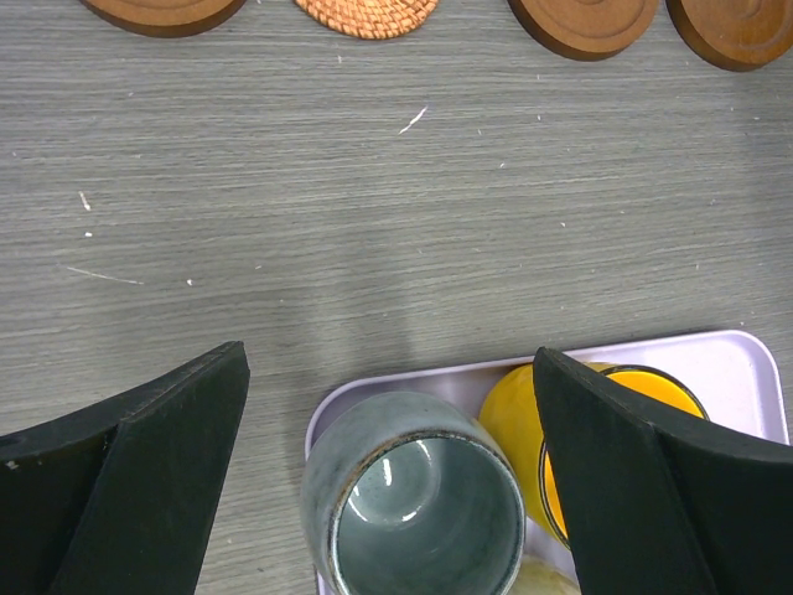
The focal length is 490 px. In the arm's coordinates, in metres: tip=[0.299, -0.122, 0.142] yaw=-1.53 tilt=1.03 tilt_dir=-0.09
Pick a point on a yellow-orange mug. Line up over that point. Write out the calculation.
Yellow-orange mug: pixel (508, 415)
Where the gripper would land: (343, 359)
Offset right in the image ≈ 0.078 m
Offset up in the image ≈ -0.027 m
Image right, in the arm's axes = (cos(yaw), sin(yaw)) = (cos(-1.53), sin(-1.53)) = (0.041, -0.999)
Image up, in the arm's axes = (-sin(yaw), cos(yaw)) = (0.999, 0.041)
Move = offset right * image right + offset up * image up = 0.078 * (0.041, -0.999) + (-0.027) * (0.999, 0.041) = (-0.024, -0.079) m
Goal = tip + move = (0.299, -0.122) + (-0.024, -0.079) = (0.275, -0.201) m
Distance to move = sqrt((-0.024)^2 + (-0.079)^2) = 0.083 m
Lined up to begin with (within 0.02 m)? 0.083 >= 0.02, so no
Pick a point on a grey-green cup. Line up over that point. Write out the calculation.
Grey-green cup: pixel (411, 505)
Where the gripper would land: (343, 359)
Offset right in the image ≈ 0.039 m
Offset up in the image ≈ -0.078 m
Image right, in the arm's axes = (cos(yaw), sin(yaw)) = (cos(-1.53), sin(-1.53)) = (0.041, -0.999)
Image up, in the arm's axes = (-sin(yaw), cos(yaw)) = (0.999, 0.041)
Move = offset right * image right + offset up * image up = 0.039 * (0.041, -0.999) + (-0.078) * (0.999, 0.041) = (-0.076, -0.042) m
Goal = tip + move = (0.299, -0.122) + (-0.076, -0.042) = (0.223, -0.164) m
Distance to move = sqrt((-0.076)^2 + (-0.042)^2) = 0.087 m
Lined up to begin with (within 0.02 m)? 0.087 >= 0.02, so no
